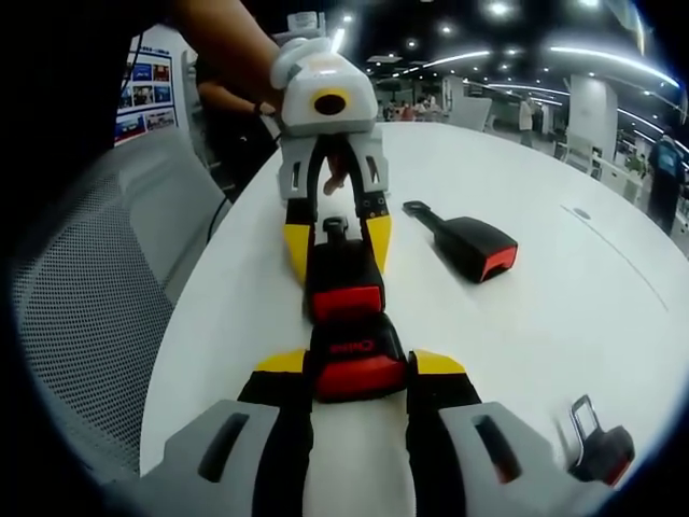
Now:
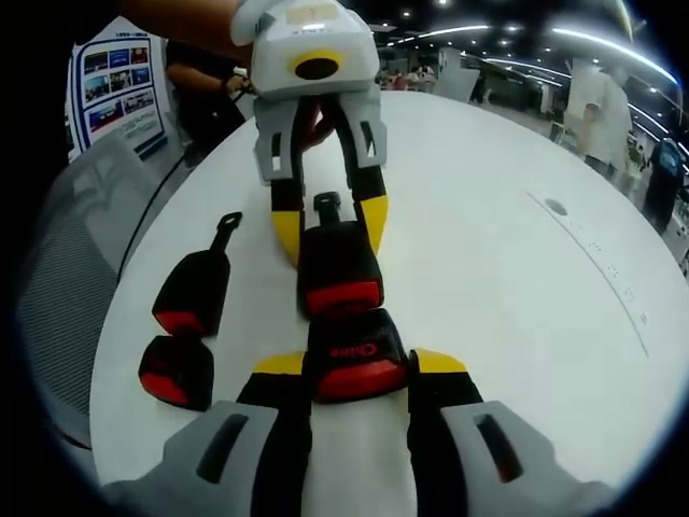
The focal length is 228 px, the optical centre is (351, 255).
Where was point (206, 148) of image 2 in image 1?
[233, 171]
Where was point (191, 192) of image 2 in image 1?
[256, 202]
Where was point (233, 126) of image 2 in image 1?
[262, 151]
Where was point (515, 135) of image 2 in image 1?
[530, 159]
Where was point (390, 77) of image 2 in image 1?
[397, 108]
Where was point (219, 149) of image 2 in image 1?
[263, 168]
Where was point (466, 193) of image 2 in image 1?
[516, 207]
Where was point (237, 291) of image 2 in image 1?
hidden
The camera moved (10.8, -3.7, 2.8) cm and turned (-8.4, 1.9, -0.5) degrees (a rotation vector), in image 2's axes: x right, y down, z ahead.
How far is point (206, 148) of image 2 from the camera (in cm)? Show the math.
Same point in image 1: (233, 171)
Lens distortion: too large to triangulate
Estimated depth ≈ 95.4 cm
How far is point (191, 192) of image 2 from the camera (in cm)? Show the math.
Same point in image 1: (256, 202)
Lens distortion: too large to triangulate
Estimated depth ≈ 32.7 cm
